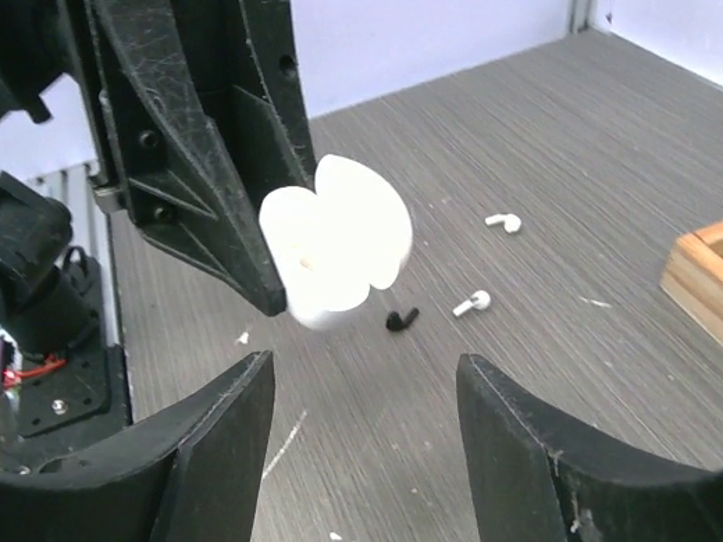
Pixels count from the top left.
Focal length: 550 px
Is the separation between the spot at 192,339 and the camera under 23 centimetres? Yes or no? No.
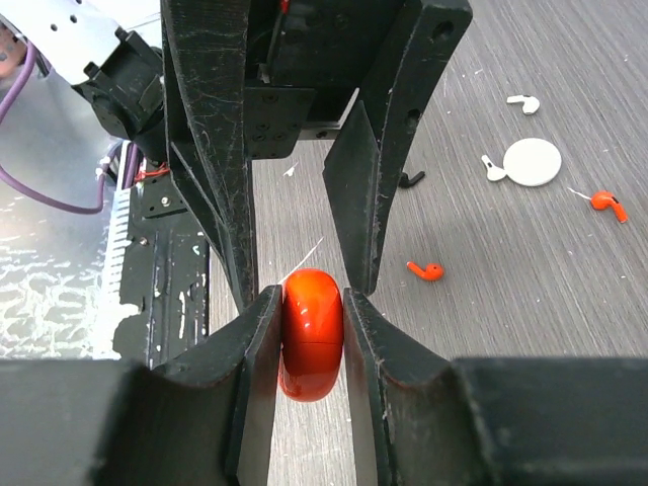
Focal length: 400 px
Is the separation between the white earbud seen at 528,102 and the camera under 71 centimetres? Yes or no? Yes.
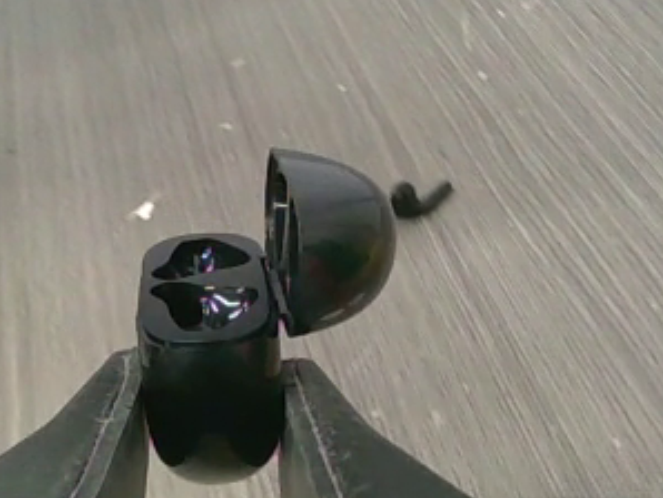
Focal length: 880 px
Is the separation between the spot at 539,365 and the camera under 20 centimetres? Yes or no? No.
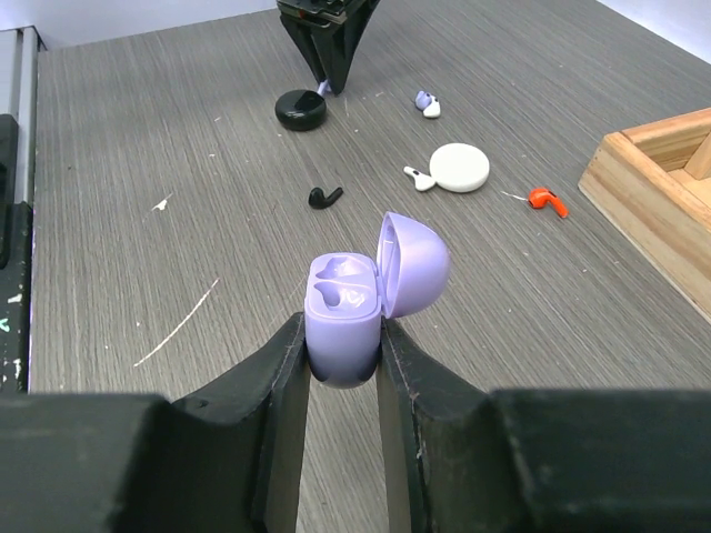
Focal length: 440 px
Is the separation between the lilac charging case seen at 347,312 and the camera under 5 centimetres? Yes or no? No.
